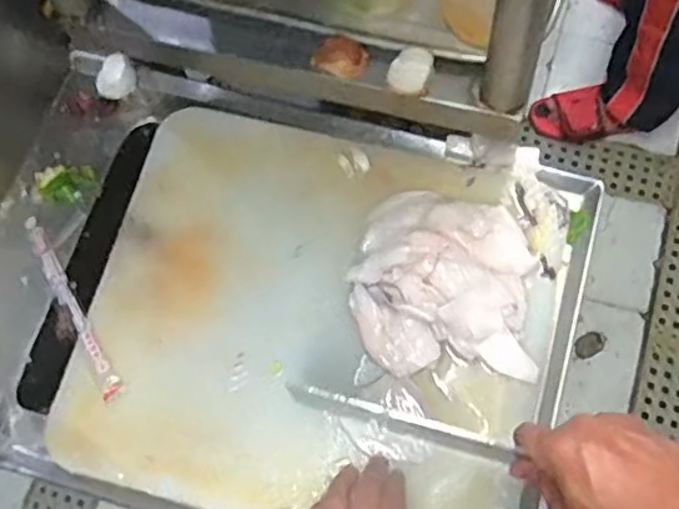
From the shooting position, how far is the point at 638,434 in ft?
1.49

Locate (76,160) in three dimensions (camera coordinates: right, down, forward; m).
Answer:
(-0.257, -0.092, 0.711)

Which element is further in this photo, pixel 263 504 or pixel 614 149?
pixel 614 149

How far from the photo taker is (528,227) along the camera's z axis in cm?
63.2

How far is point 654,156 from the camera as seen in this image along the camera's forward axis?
1442mm

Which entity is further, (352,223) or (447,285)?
(352,223)

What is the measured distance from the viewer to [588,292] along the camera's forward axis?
4.504ft

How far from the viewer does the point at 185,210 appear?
65.4 cm

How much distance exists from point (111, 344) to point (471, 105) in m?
0.37

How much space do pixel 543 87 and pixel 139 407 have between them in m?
1.20

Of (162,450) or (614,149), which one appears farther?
(614,149)

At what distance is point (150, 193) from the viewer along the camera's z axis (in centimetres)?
66.1

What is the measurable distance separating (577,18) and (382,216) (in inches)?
43.07

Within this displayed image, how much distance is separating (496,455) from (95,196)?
1.451 ft

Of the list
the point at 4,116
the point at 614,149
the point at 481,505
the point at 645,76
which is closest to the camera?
the point at 481,505

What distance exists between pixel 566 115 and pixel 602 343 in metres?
0.47

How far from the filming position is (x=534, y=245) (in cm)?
62.5

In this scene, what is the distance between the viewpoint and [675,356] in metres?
1.33

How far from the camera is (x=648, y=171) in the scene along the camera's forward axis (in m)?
1.44

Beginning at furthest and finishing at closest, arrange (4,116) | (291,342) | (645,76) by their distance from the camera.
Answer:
(645,76), (4,116), (291,342)

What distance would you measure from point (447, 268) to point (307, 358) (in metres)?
0.14

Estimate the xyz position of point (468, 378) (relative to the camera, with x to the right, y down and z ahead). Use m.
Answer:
(0.108, 0.104, 0.595)

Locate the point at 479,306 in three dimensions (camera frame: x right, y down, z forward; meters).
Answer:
(0.117, 0.043, 0.592)
